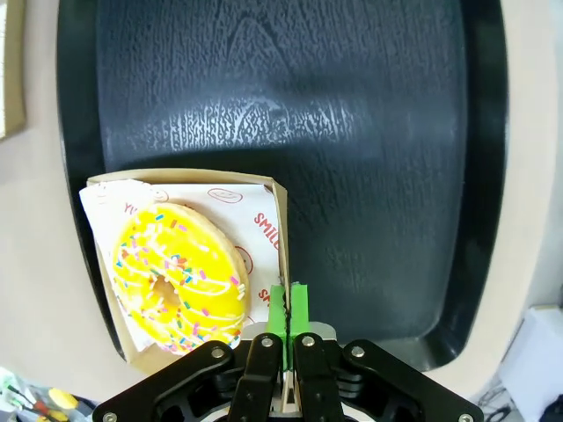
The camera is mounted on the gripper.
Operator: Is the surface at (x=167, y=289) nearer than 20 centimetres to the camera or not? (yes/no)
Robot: Yes
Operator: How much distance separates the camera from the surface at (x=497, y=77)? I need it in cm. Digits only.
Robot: 15.4
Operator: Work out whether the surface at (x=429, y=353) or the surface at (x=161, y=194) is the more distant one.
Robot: surface at (x=429, y=353)
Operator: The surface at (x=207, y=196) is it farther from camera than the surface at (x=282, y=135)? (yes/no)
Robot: No
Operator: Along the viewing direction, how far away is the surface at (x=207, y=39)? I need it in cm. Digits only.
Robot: 17.2
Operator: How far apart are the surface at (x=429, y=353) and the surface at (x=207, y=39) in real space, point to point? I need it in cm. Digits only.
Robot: 28.8
